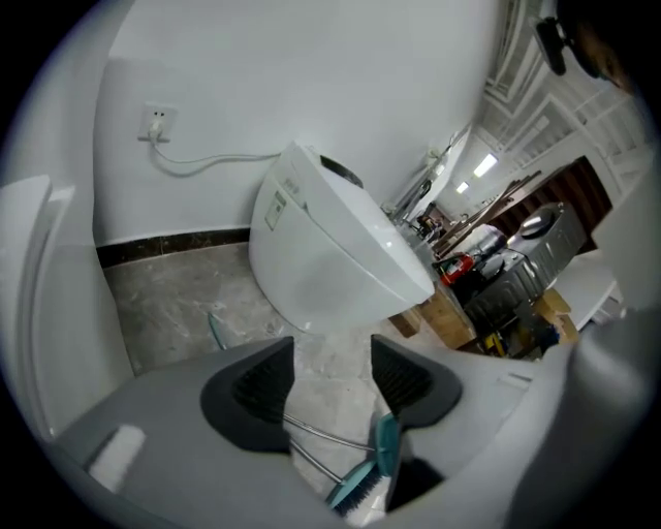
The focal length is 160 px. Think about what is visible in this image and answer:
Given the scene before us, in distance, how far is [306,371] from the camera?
0.464m

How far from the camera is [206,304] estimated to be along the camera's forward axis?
0.416 meters

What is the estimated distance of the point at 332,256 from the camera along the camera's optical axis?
0.345m

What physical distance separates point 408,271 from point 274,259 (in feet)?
1.218

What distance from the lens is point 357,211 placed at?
33.5cm

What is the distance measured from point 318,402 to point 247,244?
2.372 ft

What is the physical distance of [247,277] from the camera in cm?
58.6

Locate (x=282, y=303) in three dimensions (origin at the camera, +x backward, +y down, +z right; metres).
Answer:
(-0.516, 0.140, -0.171)

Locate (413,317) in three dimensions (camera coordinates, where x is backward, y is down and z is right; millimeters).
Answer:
(-963, 376, 563)

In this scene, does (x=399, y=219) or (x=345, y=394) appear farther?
(x=399, y=219)

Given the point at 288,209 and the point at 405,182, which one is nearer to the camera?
the point at 288,209

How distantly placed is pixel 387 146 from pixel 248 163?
86.7 cm

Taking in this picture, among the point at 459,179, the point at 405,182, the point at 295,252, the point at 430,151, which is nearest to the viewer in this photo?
the point at 295,252

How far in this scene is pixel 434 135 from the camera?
1.074m

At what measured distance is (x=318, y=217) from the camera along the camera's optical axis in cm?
33.2

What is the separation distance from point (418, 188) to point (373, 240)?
1525mm

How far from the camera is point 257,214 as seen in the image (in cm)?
48.2
